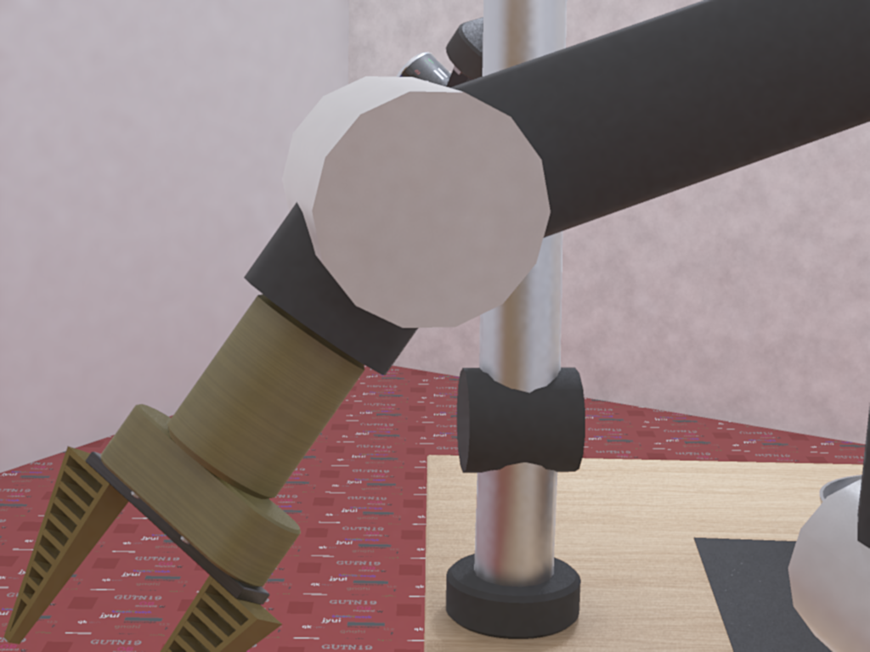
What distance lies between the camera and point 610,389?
165.01 inches

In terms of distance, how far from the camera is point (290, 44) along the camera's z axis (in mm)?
4197

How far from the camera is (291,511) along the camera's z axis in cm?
324.8

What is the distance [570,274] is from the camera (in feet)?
13.759

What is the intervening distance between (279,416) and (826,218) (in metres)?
3.350

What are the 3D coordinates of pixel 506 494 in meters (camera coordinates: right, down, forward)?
(0.054, 0.127, 1.142)

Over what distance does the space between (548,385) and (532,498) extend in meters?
0.087

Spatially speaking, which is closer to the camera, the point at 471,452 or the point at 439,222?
the point at 439,222

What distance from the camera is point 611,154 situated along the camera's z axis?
2.071ft

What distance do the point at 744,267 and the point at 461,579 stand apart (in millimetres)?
2892

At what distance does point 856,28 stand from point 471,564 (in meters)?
0.662

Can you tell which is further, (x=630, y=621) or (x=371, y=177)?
(x=630, y=621)

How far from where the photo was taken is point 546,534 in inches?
45.63

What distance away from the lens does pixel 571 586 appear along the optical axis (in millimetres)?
1163

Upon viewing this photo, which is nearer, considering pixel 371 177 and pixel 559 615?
pixel 371 177

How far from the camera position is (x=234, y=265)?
4105mm

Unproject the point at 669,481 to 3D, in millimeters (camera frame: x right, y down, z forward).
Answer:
(237, 157, 1532)

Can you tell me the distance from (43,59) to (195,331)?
34.94 inches

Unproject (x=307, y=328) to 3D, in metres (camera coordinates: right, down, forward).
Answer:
(-0.053, 0.001, 0.632)

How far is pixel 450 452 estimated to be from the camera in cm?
369.1

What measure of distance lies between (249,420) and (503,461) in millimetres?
522
